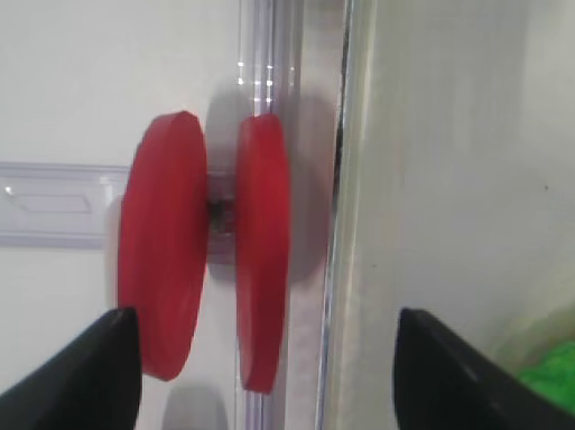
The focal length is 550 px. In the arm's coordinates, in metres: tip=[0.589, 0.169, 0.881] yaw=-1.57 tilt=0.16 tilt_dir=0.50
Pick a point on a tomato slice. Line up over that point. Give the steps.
Tomato slice: pixel (165, 217)
Spot straight below the gripper: (270, 307)
Gap right in the image ≈ -0.027 m
Gap up in the image ≈ 0.019 m
Image right, in the arm's axes = (cos(yaw), sin(yaw)) = (cos(-1.57), sin(-1.57)) = (0.001, -1.000)
Image up, in the arm's axes = (-sin(yaw), cos(yaw)) = (1.000, 0.001)
Move = gap right × image right + gap up × image up = -0.027 × (0.001, -1.000) + 0.019 × (1.000, 0.001) = (0.019, 0.027) m
New position = tip + move = (0.589, 0.169) + (0.019, 0.027) = (0.608, 0.196) m
Distance to move = √(0.019² + 0.027²) = 0.033 m
Lined up to begin with (within 0.02 m)? 0.033 ≥ 0.02, so no
